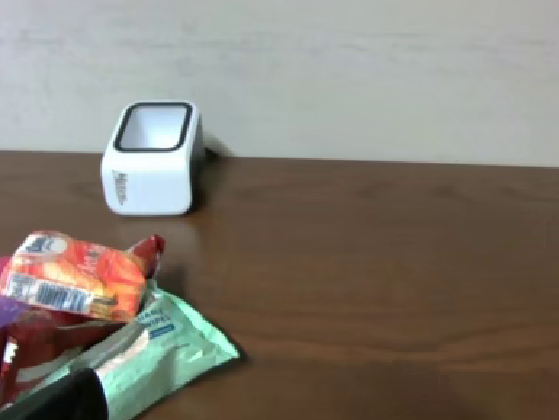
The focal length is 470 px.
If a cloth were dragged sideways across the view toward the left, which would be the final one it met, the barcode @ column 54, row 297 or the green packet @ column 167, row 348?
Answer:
the barcode
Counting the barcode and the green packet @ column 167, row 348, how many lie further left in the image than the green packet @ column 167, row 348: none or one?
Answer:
one
